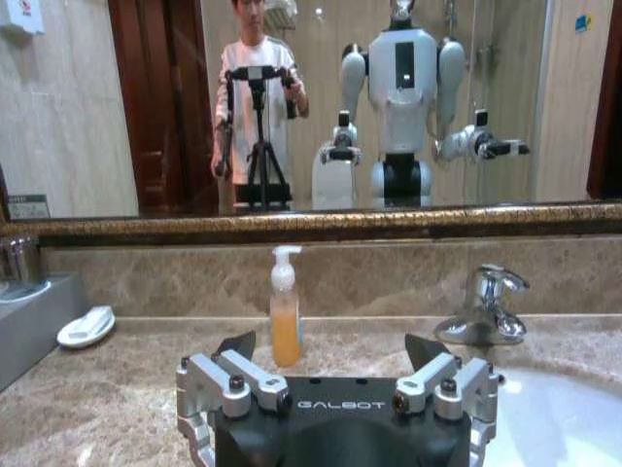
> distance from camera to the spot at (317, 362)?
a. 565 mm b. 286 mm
a.
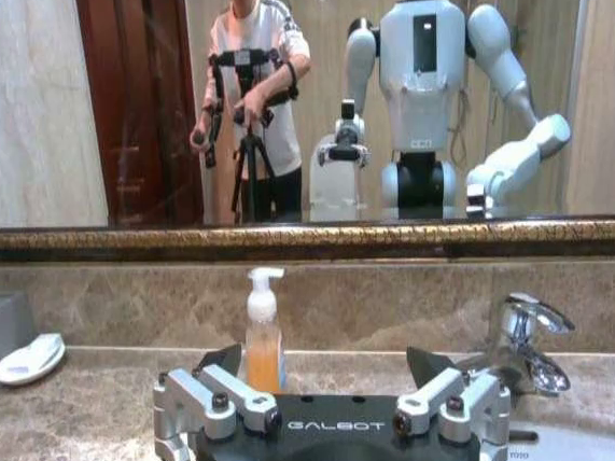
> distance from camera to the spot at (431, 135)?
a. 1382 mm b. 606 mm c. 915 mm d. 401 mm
c.
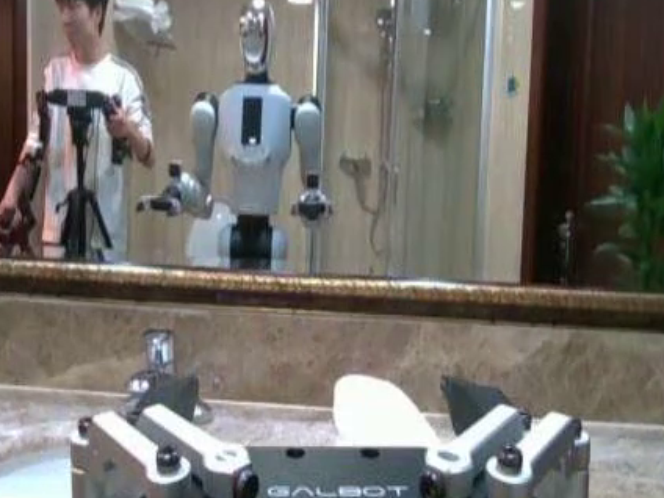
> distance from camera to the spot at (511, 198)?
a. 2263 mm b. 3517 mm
a.
